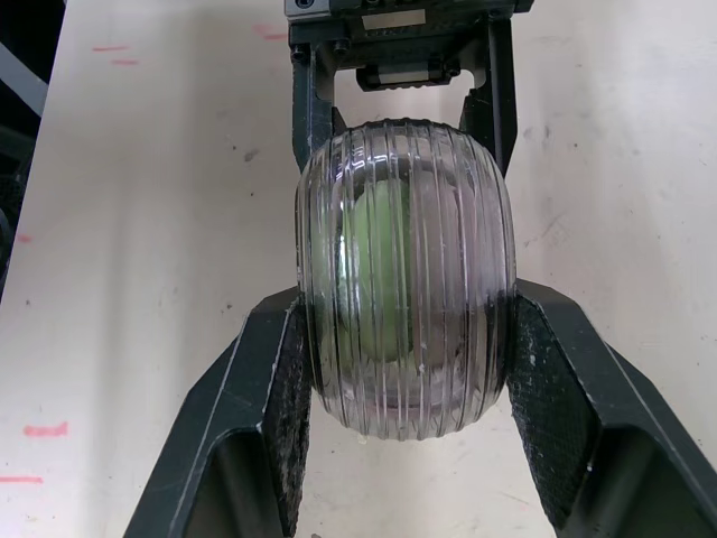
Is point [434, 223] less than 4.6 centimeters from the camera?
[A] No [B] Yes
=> A
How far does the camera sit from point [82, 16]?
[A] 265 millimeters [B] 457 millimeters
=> A
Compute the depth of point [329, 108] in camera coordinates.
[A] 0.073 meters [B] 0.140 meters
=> B
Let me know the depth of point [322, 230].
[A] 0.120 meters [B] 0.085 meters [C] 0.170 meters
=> B
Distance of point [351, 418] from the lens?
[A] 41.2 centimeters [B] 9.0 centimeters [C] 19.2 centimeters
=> B
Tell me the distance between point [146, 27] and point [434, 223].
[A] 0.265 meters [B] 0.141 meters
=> A
